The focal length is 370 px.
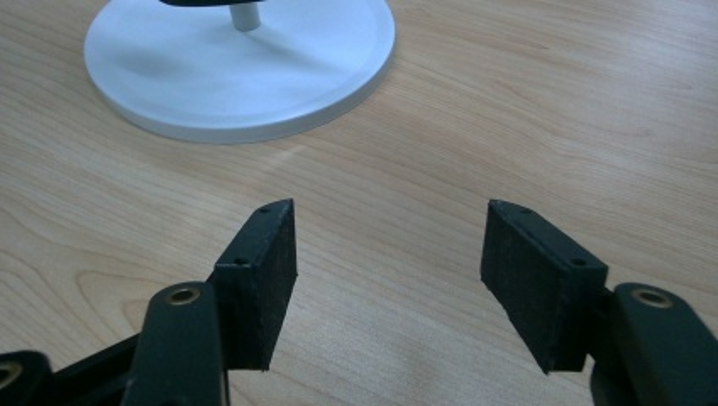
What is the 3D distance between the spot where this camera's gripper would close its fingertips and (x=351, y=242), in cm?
6.6

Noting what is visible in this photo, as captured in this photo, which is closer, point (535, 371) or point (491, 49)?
point (535, 371)

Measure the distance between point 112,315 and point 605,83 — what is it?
1.038ft

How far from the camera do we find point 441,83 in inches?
9.59

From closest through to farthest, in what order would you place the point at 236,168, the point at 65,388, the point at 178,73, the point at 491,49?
the point at 65,388
the point at 236,168
the point at 178,73
the point at 491,49

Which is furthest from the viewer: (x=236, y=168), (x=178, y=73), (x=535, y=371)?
(x=178, y=73)

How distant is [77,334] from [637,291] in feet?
0.617

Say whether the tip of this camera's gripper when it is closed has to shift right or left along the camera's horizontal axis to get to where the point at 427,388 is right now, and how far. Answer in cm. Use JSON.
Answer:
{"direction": "right", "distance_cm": 1.8}

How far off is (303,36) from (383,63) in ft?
0.196

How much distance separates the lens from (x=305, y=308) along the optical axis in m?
0.158

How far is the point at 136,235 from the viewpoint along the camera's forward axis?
174 millimetres

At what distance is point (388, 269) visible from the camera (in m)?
0.169

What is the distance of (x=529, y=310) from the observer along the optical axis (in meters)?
0.080

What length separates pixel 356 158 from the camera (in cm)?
20.6

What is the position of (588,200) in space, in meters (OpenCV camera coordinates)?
(0.122, -0.001, 0.194)

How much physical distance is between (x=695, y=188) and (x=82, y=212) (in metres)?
0.323

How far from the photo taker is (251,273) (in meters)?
0.069

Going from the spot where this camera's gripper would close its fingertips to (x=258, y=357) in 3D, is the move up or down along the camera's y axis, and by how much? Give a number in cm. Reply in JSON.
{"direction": "down", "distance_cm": 2.5}

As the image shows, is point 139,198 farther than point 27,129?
No

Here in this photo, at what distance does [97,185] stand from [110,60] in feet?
0.305

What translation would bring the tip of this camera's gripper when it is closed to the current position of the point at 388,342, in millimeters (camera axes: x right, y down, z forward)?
(4, 51, 38)

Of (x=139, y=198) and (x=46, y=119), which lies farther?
(x=46, y=119)

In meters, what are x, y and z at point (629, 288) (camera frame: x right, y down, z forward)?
(0.050, 0.016, 0.067)

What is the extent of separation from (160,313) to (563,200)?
0.195 metres

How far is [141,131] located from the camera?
212mm

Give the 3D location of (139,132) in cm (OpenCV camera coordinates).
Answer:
(-12.6, -4.0, 21.1)

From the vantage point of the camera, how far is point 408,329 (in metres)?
0.154
